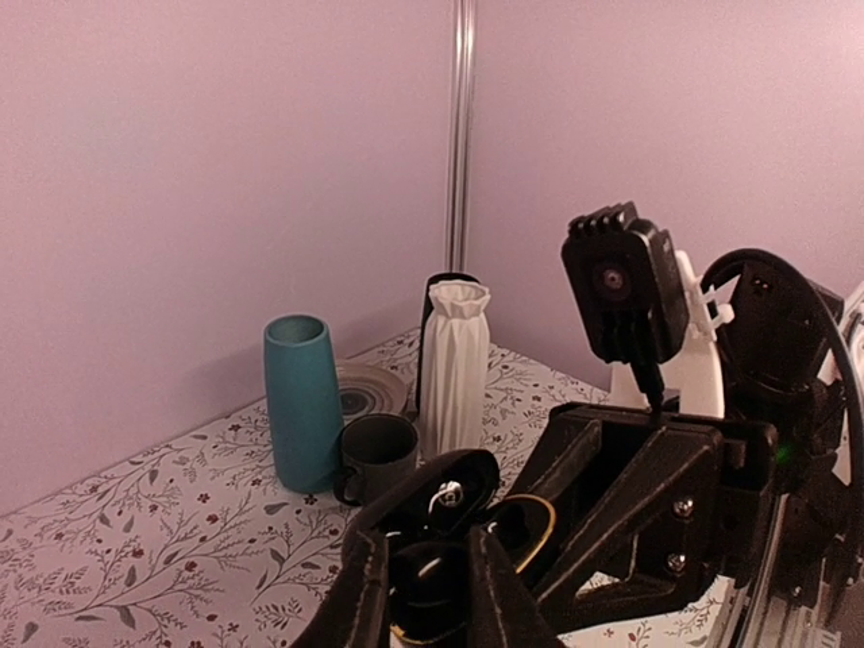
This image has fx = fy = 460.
- If a vertical line swept across the image from right to left, which would it hit last: the teal vase located at (304, 408) or the white ribbed vase located at (456, 327)?
= the teal vase
- Which has fewer pixel columns between it and the image's right edge: the teal vase located at (304, 408) or the white ribbed vase located at (456, 327)?
= the white ribbed vase
